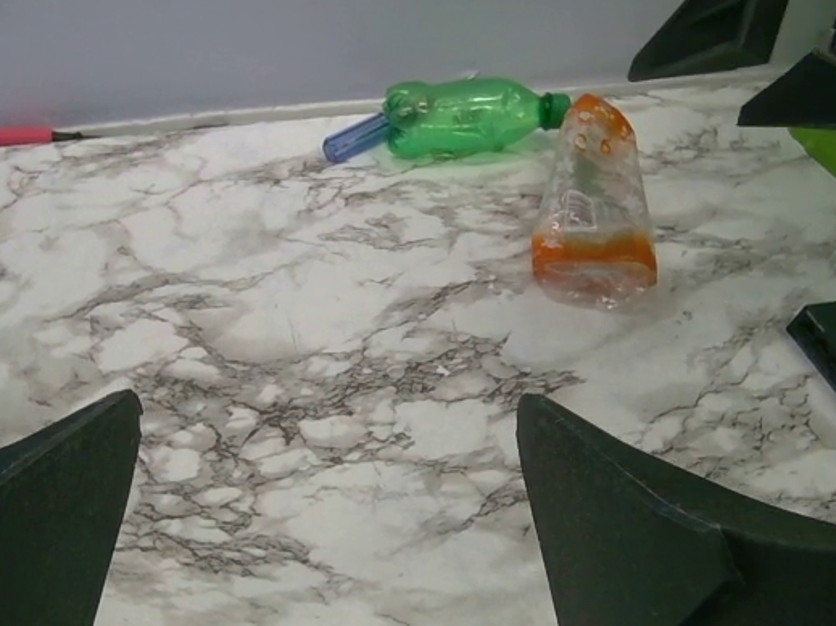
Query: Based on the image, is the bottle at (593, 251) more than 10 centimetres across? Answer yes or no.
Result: No.
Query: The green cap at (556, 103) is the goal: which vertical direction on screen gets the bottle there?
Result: Up.
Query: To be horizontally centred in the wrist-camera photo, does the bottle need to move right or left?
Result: Left.
